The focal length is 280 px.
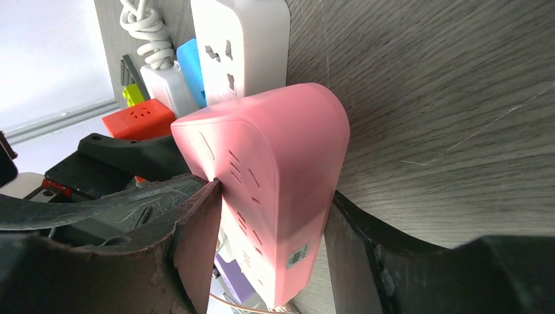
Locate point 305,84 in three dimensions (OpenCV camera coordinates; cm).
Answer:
(1.0, -2.8, 10.9)

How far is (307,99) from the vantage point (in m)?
0.103

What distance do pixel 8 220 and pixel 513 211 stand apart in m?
0.233

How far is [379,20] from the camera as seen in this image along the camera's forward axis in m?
0.110

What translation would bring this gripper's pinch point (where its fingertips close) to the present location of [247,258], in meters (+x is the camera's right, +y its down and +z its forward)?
(-0.016, 0.042, 0.018)

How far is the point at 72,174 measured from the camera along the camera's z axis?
214 millimetres

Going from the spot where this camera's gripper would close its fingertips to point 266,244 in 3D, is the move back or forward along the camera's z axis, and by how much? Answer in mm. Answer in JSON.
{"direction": "back", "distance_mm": 19}

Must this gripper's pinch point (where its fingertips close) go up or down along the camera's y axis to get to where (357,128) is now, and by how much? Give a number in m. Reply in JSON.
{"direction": "up", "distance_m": 0.032}

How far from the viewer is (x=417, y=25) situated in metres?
0.100

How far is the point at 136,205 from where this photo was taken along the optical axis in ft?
0.530

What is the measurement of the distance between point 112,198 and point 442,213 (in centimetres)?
17.4

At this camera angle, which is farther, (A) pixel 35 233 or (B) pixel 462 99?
(A) pixel 35 233

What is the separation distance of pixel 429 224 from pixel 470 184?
0.109 feet

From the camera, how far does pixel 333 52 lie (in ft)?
0.440

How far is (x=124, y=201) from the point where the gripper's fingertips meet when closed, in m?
0.086

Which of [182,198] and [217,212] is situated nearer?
[217,212]

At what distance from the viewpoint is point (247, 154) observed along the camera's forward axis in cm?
10.6

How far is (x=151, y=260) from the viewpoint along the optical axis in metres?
0.063

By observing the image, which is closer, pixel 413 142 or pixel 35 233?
pixel 413 142

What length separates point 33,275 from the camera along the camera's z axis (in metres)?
0.037

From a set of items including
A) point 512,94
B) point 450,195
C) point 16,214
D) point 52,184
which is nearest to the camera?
point 512,94

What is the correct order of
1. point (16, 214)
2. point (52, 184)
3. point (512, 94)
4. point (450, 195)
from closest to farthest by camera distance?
point (512, 94)
point (450, 195)
point (16, 214)
point (52, 184)

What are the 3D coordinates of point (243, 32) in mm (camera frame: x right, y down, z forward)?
(-17, -59, 133)

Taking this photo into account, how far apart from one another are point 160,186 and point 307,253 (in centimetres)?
9.0

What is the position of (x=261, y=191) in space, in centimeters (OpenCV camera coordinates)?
(-0.7, 1.3, 10.9)

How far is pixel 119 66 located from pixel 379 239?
651mm

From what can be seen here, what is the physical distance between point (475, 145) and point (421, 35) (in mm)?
45
